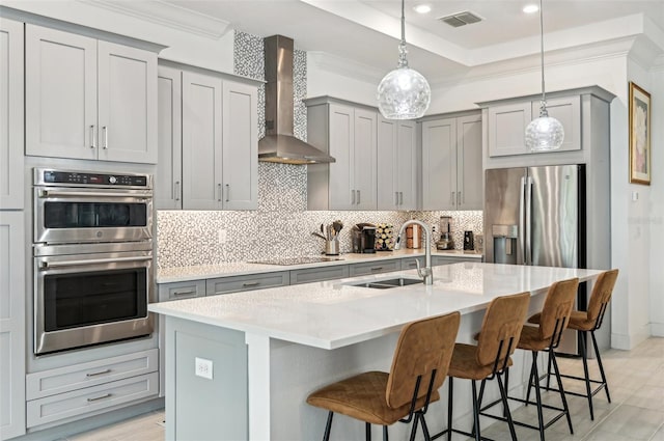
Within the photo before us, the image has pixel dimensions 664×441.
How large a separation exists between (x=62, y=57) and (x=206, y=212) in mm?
1802

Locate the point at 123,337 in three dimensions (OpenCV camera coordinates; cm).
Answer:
(-132, 75, 365)

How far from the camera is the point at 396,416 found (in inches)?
84.2

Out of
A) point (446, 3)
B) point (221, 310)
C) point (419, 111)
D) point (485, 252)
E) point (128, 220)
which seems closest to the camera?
point (221, 310)

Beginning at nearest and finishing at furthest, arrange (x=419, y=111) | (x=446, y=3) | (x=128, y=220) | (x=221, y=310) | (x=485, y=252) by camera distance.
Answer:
1. (x=221, y=310)
2. (x=419, y=111)
3. (x=128, y=220)
4. (x=446, y=3)
5. (x=485, y=252)

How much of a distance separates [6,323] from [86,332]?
449mm

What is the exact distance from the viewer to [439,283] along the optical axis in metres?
3.52

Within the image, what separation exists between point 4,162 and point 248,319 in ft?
5.96

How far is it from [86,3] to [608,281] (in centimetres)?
398

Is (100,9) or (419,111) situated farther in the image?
(100,9)

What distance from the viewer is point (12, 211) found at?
125 inches

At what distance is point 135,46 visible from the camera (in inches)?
147

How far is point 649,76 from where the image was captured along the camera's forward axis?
20.0ft

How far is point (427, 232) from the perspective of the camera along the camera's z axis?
3.51 metres

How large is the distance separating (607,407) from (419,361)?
2500 millimetres

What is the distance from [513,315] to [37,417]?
2680mm

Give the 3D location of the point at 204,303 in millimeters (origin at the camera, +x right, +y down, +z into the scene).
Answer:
(-611, 399, 2756)

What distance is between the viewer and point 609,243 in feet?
18.1

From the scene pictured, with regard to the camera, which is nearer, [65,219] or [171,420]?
[171,420]

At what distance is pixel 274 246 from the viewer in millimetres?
5445

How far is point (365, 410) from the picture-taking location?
215 centimetres

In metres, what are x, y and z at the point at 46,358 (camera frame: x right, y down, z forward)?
(-1.65, 0.80, 3.31)

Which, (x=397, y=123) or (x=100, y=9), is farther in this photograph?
(x=397, y=123)
